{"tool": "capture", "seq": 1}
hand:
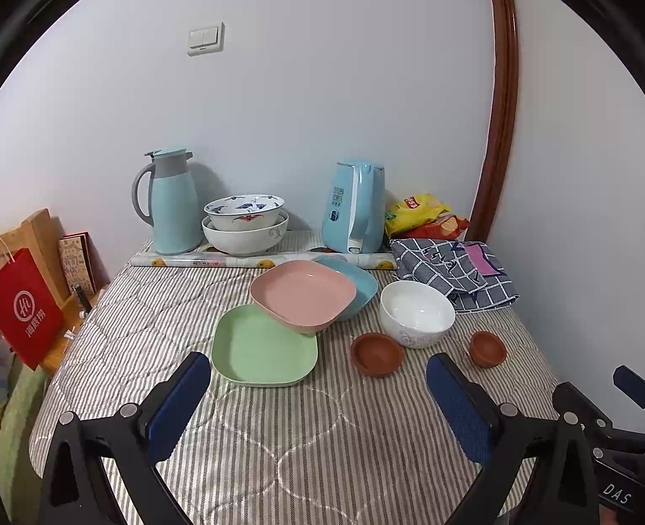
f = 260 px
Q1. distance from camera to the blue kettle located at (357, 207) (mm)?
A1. Somewhere near 464 millimetres.

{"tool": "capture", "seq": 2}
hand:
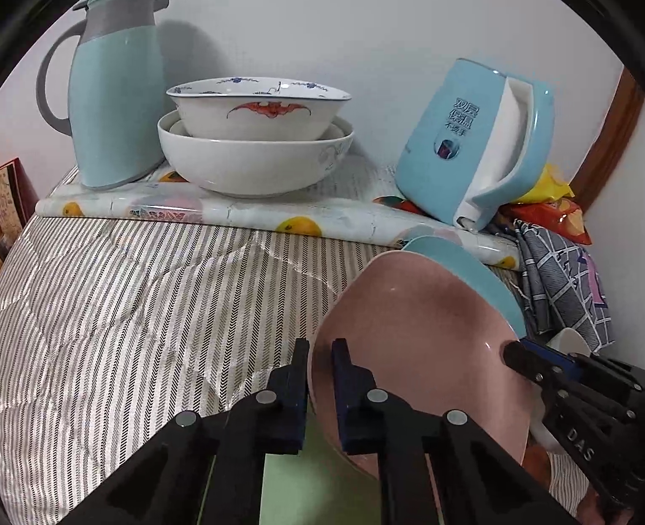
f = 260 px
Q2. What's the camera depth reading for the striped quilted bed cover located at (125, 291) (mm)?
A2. Around 154 millimetres.

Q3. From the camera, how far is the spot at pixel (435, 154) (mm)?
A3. Roughly 243 millimetres.

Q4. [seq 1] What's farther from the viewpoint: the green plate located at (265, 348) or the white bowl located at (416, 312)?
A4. My answer is the white bowl.

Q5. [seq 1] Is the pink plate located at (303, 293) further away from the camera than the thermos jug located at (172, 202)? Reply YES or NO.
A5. NO

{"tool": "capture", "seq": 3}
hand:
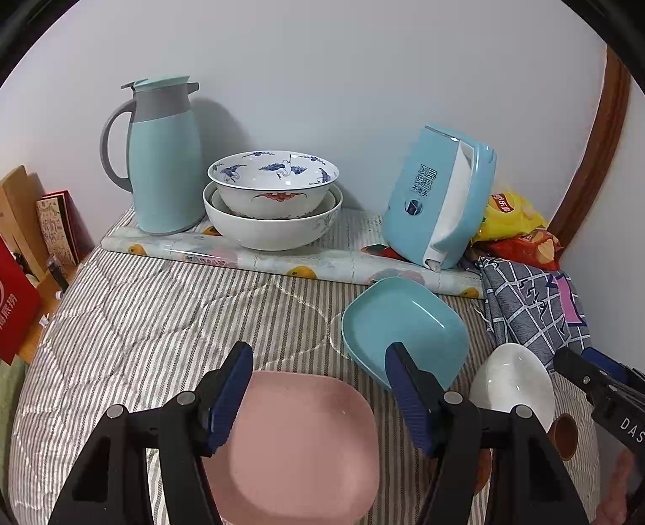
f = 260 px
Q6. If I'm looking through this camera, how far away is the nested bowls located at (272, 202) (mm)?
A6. I'd estimate 280 millimetres.

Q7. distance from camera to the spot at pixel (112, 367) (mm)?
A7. 196 millimetres.

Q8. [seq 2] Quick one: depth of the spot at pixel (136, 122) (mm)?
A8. Somewhere near 190 millimetres.

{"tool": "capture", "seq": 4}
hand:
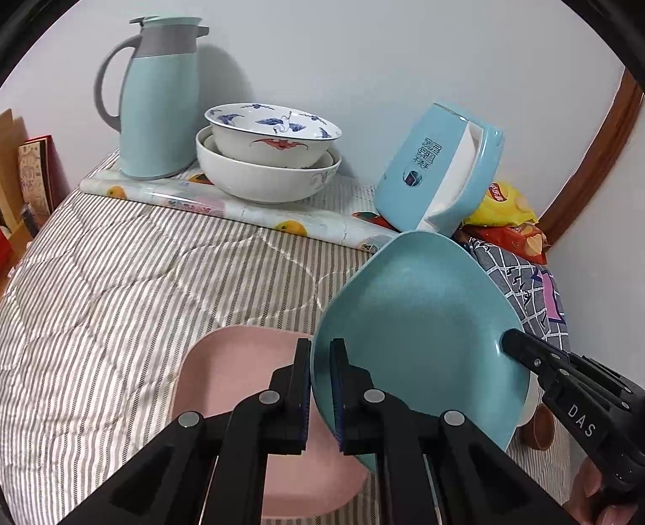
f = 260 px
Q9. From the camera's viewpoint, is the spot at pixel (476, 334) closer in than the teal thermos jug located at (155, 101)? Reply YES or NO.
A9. YES

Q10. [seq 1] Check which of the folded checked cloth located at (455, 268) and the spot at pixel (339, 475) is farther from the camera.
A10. Looks like the folded checked cloth located at (455, 268).

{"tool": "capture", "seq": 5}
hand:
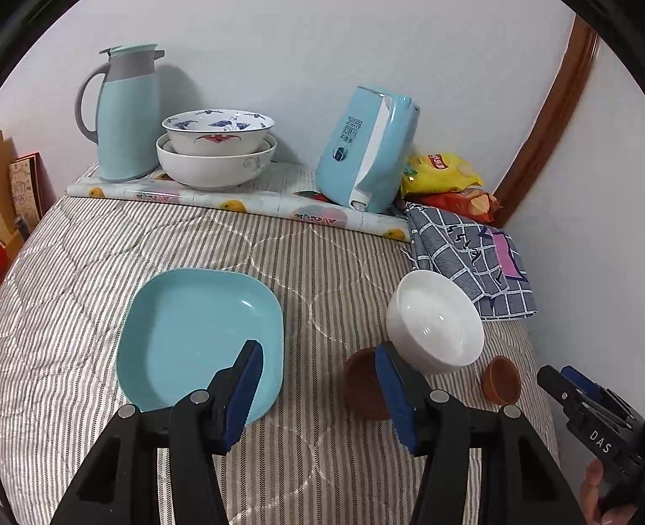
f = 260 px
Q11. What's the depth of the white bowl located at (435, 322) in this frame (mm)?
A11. Roughly 286 millimetres.

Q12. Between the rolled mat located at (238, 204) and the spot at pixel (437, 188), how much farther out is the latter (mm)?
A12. About 101 millimetres further away.

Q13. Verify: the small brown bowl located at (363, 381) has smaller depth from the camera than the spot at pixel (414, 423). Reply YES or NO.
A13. NO

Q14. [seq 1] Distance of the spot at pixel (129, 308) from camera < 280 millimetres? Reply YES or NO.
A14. NO

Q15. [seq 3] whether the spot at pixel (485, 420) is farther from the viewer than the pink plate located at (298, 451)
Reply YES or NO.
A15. NO

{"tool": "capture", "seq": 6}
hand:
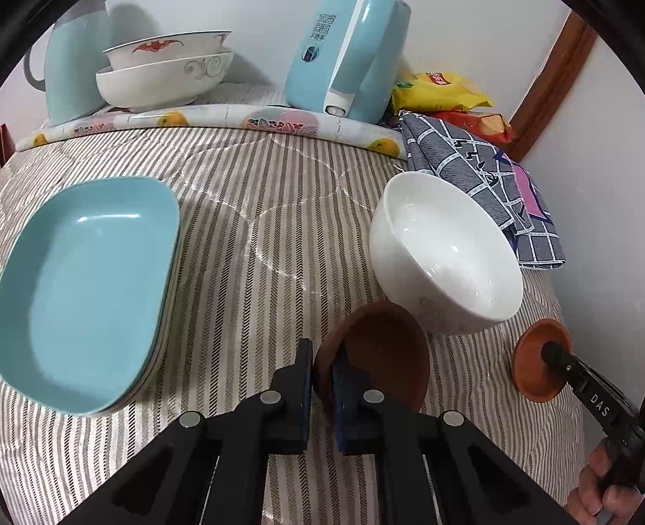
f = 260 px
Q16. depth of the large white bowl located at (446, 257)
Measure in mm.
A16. Maybe 190 millimetres.

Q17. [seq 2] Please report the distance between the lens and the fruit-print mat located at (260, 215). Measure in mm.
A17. The depth is 204 millimetres.

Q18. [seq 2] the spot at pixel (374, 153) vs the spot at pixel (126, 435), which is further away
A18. The more distant is the spot at pixel (374, 153).

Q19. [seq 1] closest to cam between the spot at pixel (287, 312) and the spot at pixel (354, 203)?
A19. the spot at pixel (287, 312)

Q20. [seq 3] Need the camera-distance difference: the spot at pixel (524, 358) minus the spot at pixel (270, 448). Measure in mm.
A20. 48 millimetres farther.

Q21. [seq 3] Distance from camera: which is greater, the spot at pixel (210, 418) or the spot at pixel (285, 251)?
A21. It's the spot at pixel (285, 251).

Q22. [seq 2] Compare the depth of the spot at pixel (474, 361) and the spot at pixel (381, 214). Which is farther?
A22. The spot at pixel (381, 214) is farther.

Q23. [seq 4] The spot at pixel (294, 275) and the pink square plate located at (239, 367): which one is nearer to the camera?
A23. That's the pink square plate located at (239, 367).

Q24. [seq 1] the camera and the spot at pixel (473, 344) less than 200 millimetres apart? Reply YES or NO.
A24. NO

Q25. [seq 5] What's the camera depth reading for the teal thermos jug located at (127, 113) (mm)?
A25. Close to 263 millimetres.

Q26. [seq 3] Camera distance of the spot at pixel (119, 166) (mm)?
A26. Approximately 387 millimetres.

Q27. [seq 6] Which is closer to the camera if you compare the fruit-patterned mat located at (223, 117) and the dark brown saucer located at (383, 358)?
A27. the dark brown saucer

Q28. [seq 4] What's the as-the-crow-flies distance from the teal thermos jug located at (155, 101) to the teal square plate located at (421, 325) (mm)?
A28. Just about 369 millimetres.

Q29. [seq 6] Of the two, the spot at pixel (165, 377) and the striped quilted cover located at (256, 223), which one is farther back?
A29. The striped quilted cover located at (256, 223), I'd say.

